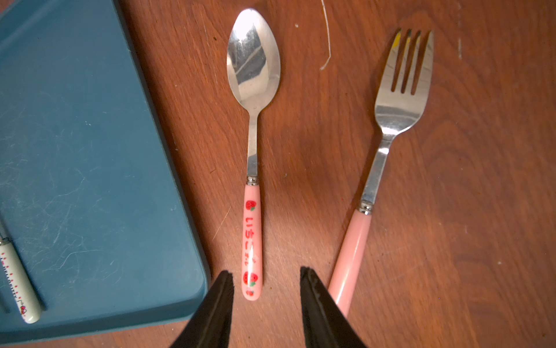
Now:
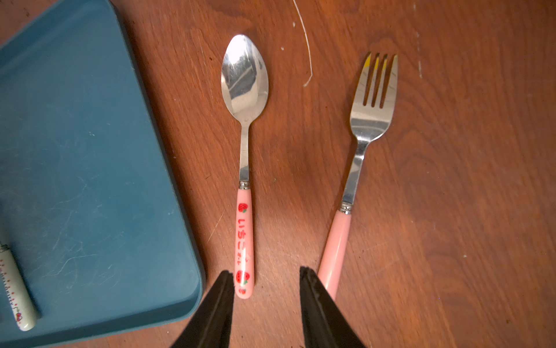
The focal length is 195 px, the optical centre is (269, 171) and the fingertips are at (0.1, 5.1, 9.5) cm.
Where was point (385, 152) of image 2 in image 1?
[413, 145]
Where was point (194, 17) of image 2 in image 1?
out of view
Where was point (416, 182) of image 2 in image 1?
[448, 180]
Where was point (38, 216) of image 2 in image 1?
[37, 209]
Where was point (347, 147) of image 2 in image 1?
[369, 139]
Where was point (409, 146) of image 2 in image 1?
[441, 139]
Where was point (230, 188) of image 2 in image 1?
[237, 183]
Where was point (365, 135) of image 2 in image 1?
[392, 126]
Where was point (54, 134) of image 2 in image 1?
[49, 123]
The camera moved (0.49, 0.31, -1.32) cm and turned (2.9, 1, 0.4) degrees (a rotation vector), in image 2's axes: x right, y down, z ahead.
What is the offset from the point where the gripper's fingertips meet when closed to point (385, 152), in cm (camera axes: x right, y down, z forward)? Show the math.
Match in image 1: (413, 145)
Lens distortion: small
With the camera's turn undone = (413, 145) rotated by (-2.9, -1, -0.4) degrees = (407, 154)
Parallax in x = 407 - 385 = 22 px
Pixels from centre = 407 - 269 = 138 px
Depth = (focal length * move right - pixels from centre * move ahead) / parallax = (195 * 0.49 - 138 * (-1.32)) / 22 = (95.55 - (-182.16)) / 22 = 277.71 / 22 = 12.6 cm
Right of the camera ~ 7.6 cm
Down from the camera ~ -1.1 cm
Offset = (right, down, depth) - fingertips = (7.6, -1.1, 12.6) - (0.1, 5.1, 9.5) = (7.5, -6.2, 3.1) cm
Between the fingers? no
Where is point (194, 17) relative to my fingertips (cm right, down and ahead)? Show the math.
Match in image 1: out of view, so can't triangulate
Depth by eye ~ 14.9 cm
Right of the camera ~ -5.7 cm
Down from the camera ~ -10.9 cm
Offset = (right, down, depth) - fingertips = (-5.7, -10.9, 14.9) - (0.1, 5.1, 9.5) = (-5.8, -16.0, 5.4) cm
Between the fingers? no
